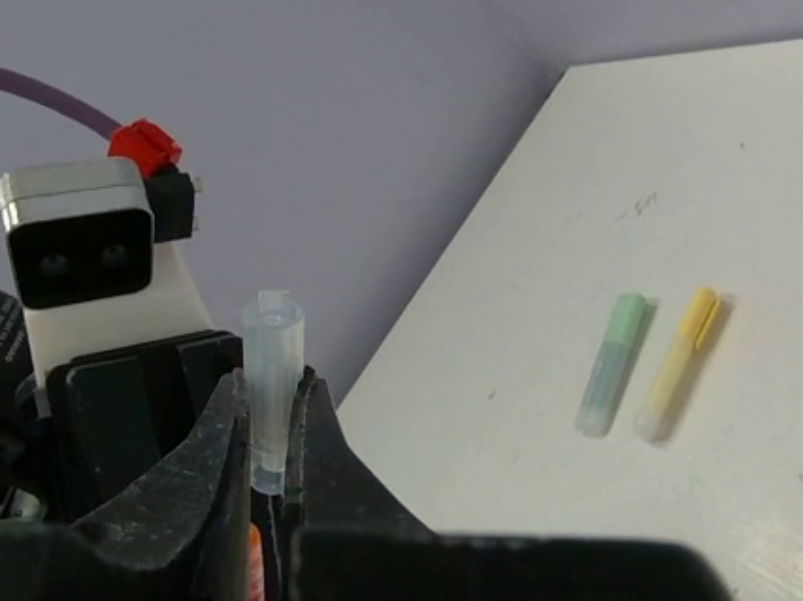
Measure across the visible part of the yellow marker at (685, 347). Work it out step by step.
Actual size ≈ 11.6 cm
Endpoints: (643, 438), (712, 291)
Apparent size = √((712 - 643)² + (438 - 291)²) = 162 px
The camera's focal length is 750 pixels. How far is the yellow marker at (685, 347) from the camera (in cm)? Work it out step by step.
Distance = focal length · actual size / apparent size = 750 · 11.6 / 162 = 53.7 cm
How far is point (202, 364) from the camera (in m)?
0.22
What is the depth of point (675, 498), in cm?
48.2
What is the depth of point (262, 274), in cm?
86.6
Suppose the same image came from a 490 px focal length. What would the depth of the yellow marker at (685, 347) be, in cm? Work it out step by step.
Distance = focal length · actual size / apparent size = 490 · 11.6 / 162 = 35.1 cm
